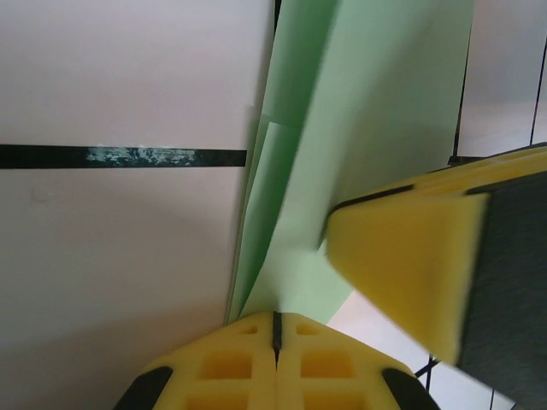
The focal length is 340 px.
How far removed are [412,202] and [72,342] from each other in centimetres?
7.3

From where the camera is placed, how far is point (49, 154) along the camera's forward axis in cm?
5.8

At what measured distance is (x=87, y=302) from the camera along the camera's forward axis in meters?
0.07

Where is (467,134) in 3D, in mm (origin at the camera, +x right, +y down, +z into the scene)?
(89, -33, 153)

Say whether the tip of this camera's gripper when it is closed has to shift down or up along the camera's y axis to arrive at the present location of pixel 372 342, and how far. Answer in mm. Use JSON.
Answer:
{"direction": "down", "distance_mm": 18}

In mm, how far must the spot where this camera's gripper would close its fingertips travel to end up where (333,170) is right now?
47

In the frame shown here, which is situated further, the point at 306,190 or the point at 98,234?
the point at 306,190

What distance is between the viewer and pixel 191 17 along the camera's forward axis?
6.9 cm

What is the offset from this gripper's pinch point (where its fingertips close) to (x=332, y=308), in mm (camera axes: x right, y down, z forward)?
(19, -1, 17)

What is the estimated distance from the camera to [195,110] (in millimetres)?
73

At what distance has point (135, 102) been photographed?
6.5 cm

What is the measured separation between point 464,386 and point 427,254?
0.18 m

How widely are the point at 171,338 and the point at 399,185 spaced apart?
0.235 feet

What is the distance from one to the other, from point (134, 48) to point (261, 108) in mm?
31

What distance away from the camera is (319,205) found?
0.305 ft

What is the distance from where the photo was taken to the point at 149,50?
66mm

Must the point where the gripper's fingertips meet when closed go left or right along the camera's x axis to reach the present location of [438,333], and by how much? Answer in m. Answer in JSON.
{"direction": "right", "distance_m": 0.031}

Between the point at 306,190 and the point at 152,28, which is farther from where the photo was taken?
the point at 306,190

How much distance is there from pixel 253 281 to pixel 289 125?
0.04 metres

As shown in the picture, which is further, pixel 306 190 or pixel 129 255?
pixel 306 190

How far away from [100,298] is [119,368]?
0.02 metres

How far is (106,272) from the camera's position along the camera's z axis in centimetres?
6.7

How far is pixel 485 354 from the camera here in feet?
0.20

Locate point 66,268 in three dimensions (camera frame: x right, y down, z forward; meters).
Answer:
(-0.038, 0.012, 0.063)

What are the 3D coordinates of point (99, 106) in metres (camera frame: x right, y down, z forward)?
(-0.032, -0.019, 0.062)
